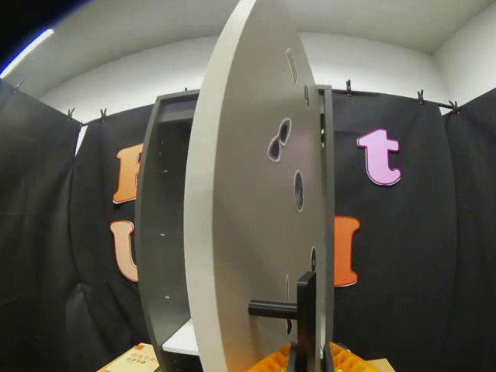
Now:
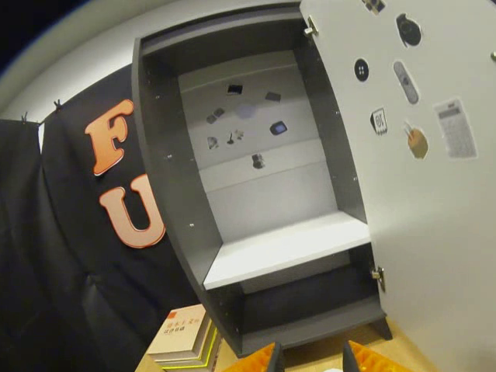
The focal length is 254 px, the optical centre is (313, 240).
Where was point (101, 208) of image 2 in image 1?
[109, 232]
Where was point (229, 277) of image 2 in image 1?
[182, 348]
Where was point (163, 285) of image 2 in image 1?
[142, 317]
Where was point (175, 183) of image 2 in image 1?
[161, 256]
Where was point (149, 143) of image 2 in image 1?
[143, 221]
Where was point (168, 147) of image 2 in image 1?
[165, 221]
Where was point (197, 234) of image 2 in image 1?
[169, 302]
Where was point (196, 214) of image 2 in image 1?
[175, 283]
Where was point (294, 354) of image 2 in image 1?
out of view
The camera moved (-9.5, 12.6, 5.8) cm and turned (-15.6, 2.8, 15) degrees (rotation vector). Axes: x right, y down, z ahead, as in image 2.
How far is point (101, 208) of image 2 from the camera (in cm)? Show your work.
Same point in image 1: (109, 232)
Lens distortion: too large to triangulate
Depth ≈ 78.3 cm
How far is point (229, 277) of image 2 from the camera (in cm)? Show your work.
Same point in image 1: (182, 348)
Lens distortion: too large to triangulate
Depth ≈ 43.8 cm
